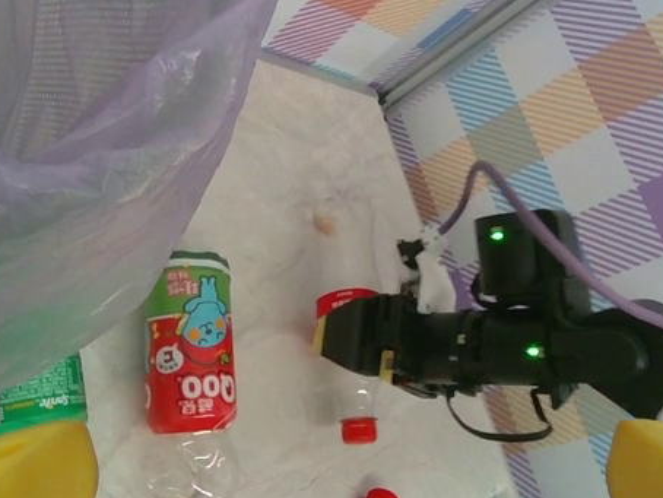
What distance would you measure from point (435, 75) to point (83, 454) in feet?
2.715

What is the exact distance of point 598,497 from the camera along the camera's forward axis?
0.698 m

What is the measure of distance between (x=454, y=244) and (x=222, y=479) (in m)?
0.518

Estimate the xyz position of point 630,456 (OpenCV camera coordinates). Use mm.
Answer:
(46, 32, 86)

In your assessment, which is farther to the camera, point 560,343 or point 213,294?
point 213,294

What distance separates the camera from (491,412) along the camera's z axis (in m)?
0.792

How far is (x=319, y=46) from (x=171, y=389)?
522 millimetres

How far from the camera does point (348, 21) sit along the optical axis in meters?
0.716

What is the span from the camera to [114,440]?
1.270 ft

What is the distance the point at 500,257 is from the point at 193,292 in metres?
0.214

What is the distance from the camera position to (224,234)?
1.729 ft

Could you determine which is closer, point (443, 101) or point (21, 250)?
point (21, 250)

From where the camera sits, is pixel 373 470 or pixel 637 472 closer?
pixel 637 472

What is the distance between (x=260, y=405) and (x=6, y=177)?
0.405m

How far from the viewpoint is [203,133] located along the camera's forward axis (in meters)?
0.127

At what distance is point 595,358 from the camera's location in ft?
1.139

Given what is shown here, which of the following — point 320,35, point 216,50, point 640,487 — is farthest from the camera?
point 320,35

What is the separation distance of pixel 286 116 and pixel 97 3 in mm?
436

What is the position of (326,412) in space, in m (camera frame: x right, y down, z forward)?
(-0.004, 0.149, 0.528)

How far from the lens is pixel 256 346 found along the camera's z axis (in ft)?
1.647

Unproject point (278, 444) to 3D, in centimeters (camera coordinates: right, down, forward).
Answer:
(-4.4, 16.1, 47.7)

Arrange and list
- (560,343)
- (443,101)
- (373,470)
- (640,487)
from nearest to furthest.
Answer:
(640,487) < (560,343) < (373,470) < (443,101)

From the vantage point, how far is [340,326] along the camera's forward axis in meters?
0.465
